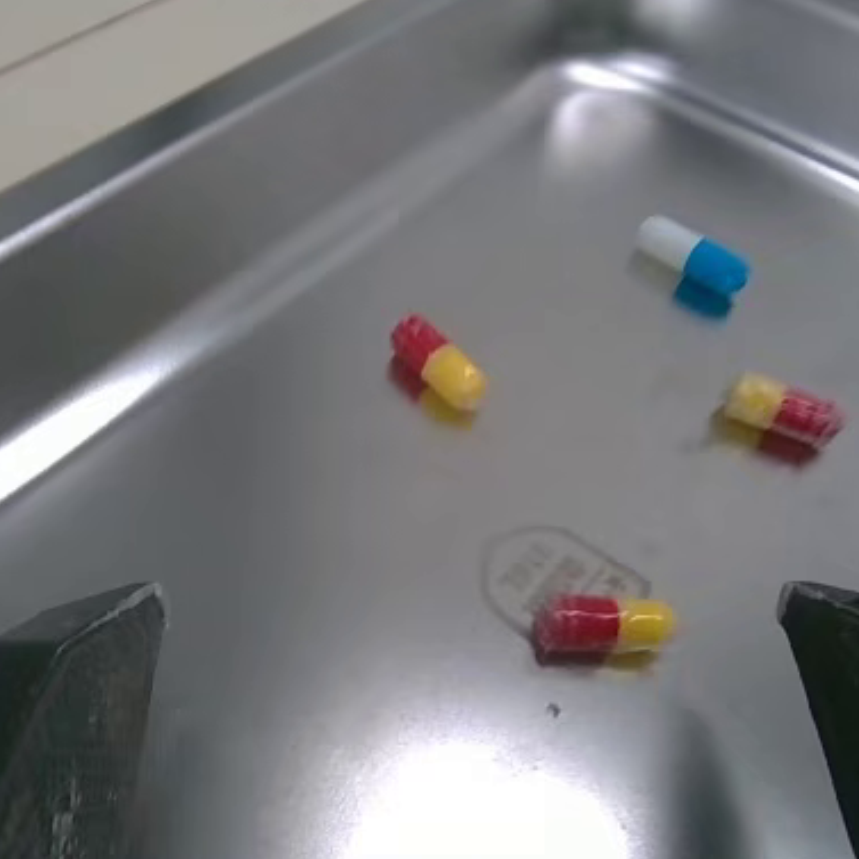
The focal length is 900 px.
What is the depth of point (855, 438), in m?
0.15
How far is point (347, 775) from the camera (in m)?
0.11
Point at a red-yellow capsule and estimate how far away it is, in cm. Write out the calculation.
Pixel: (422, 345)
Edge pixels: (400, 327), (480, 401)
Size in the image = √((480 − 400)² + (401 − 327)²) = 109 px
Actual size ≈ 1.9 cm
Distance = focal length × actual size / size in the image = 900 × 1.9 / 109 = 15.7 cm
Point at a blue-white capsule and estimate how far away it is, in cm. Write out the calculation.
Pixel: (664, 240)
Edge pixels: (638, 229), (744, 282)
Size in the image = √((744 − 638)² + (282 − 229)²) = 119 px
Actual size ≈ 2.3 cm
Distance = focal length × actual size / size in the image = 900 × 2.3 / 119 = 17.4 cm
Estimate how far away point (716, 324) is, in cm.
16.1
